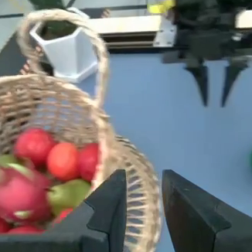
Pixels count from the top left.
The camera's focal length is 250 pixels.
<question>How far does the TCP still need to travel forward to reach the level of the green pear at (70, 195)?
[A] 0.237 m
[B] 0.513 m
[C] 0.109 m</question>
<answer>A</answer>
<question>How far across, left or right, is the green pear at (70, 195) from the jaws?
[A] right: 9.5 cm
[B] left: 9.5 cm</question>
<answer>B</answer>
